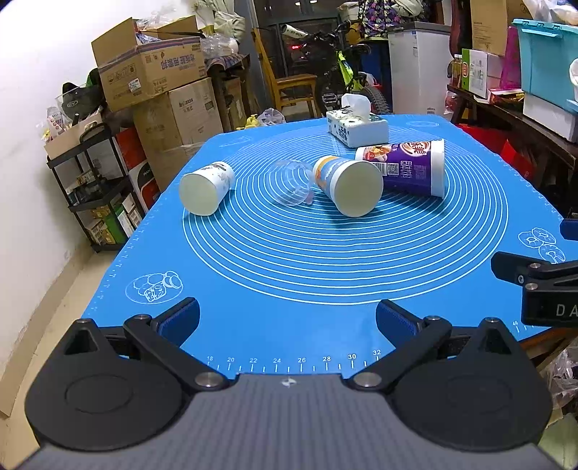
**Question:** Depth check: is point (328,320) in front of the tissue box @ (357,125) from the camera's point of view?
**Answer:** yes

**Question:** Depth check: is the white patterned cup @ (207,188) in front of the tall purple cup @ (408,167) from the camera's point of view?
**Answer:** no

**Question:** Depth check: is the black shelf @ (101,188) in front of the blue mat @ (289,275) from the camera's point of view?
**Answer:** no

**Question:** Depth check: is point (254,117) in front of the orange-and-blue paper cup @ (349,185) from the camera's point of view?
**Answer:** no

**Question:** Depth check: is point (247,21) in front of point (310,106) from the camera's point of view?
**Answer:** yes

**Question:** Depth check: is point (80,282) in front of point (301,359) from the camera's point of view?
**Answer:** no

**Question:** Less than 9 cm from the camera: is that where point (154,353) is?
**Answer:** yes

